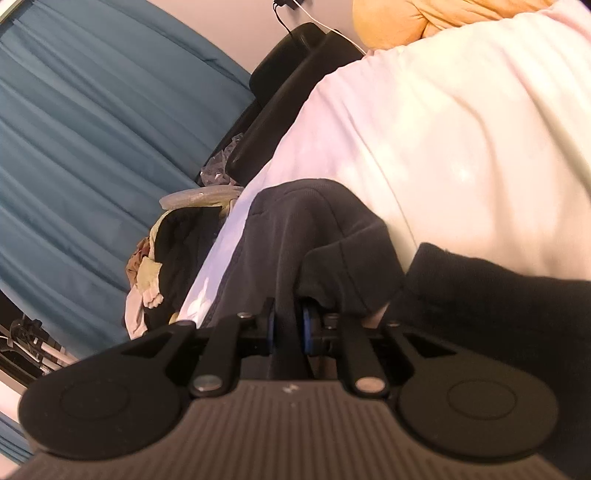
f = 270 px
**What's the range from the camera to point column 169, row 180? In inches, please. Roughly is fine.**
49 inches

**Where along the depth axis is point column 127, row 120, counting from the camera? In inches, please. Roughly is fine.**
43 inches

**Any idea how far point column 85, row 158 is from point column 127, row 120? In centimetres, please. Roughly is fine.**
28 centimetres

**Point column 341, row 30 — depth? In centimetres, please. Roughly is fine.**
86 centimetres

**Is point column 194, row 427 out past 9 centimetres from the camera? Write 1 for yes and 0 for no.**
0

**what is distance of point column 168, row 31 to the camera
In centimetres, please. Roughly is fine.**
110 centimetres

